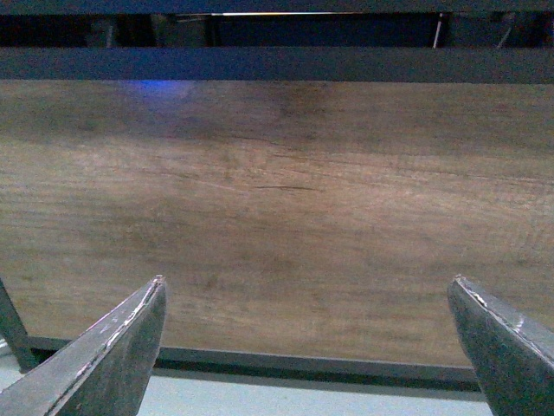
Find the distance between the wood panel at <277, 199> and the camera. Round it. The camera is 0.43 m from the wood panel at <277, 199>.
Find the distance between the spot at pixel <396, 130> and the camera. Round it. The camera is 0.37 m from the spot at pixel <396, 130>.
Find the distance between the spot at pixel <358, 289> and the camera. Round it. The camera is 0.49 m from the spot at pixel <358, 289>.
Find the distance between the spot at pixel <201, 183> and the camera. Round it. The camera is 0.43 m from the spot at pixel <201, 183>.
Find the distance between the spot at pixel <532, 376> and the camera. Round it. The camera is 0.07 m from the spot at pixel <532, 376>.
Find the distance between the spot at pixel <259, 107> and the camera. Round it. The camera is 0.37 m from the spot at pixel <259, 107>.
